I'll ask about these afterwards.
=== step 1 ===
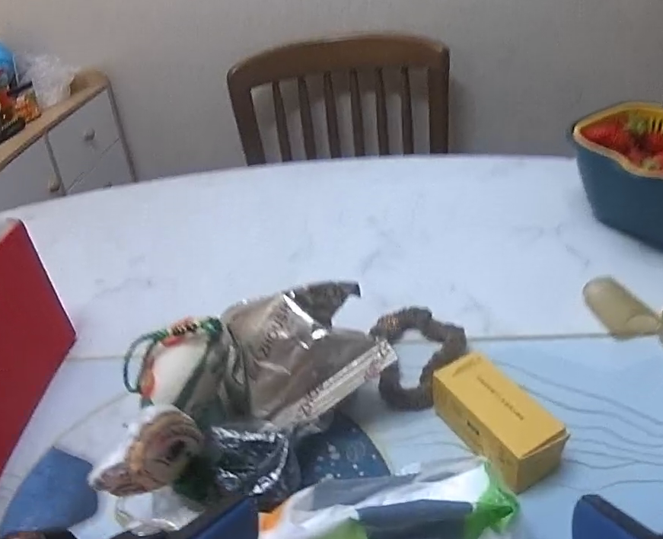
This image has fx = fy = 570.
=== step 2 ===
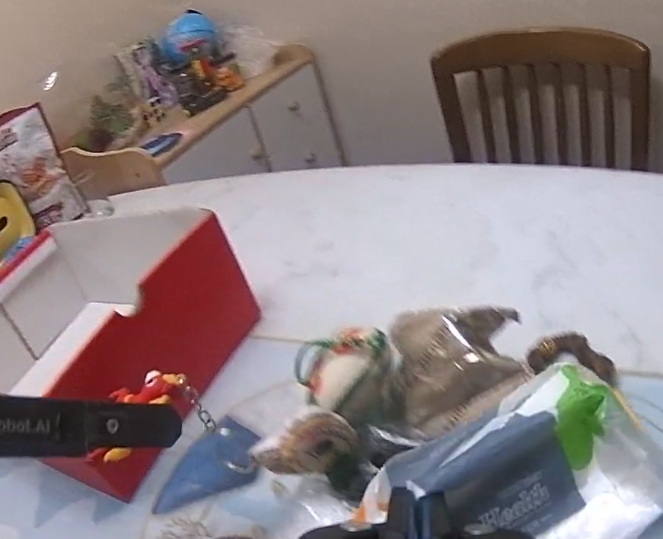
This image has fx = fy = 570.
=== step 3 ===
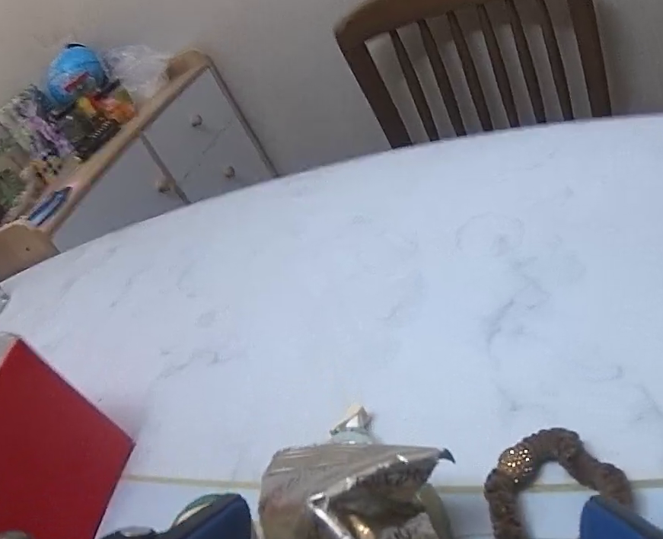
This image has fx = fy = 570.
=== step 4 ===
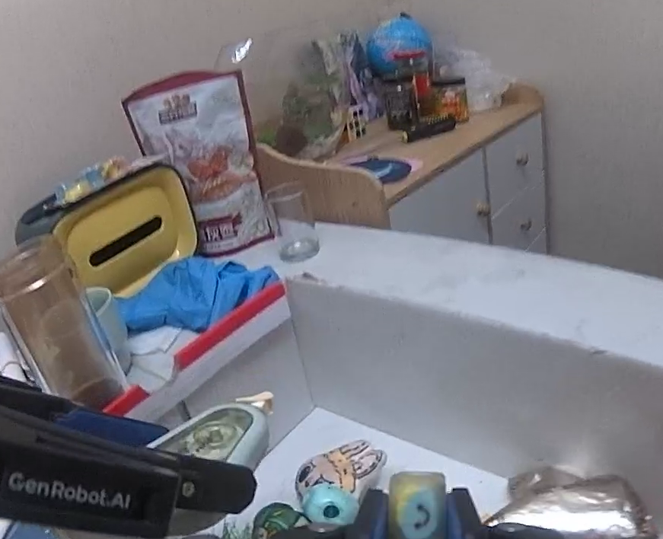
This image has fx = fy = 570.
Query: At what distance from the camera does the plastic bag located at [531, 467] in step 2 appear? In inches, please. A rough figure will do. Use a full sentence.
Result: Relative to the camera, the plastic bag located at [531, 467] in step 2 sits at a depth of 6 in.
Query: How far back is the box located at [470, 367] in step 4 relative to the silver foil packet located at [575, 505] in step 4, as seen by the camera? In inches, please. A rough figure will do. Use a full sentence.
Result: From the camera, the box located at [470, 367] in step 4 is more distant than the silver foil packet located at [575, 505] in step 4 by 3 in.
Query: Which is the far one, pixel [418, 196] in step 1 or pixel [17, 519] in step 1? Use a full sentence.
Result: For pixel [418, 196] in step 1 versus pixel [17, 519] in step 1, the deeper object is pixel [418, 196] in step 1.
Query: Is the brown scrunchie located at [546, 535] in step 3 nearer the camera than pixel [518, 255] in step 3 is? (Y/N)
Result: Y.
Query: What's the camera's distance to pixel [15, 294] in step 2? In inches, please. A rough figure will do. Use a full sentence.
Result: Pixel [15, 294] in step 2 has a depth from the camera of 22 in.
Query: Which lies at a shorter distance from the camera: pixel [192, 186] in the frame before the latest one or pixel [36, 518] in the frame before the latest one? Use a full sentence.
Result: Weighing pixel [192, 186] in the frame before the latest one against pixel [36, 518] in the frame before the latest one for camera distance, the nearer is pixel [36, 518] in the frame before the latest one.
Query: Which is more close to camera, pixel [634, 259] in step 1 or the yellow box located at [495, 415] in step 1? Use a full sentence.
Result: Weighing pixel [634, 259] in step 1 against the yellow box located at [495, 415] in step 1 for camera distance, the nearer is the yellow box located at [495, 415] in step 1.
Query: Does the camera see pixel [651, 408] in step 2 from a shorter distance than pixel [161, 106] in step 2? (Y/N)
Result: Y.
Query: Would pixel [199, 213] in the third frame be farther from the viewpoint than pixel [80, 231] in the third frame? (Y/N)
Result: N.
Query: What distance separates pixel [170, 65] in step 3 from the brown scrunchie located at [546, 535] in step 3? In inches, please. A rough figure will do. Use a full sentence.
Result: The actual distance between pixel [170, 65] in step 3 and the brown scrunchie located at [546, 535] in step 3 is close to 47 in.
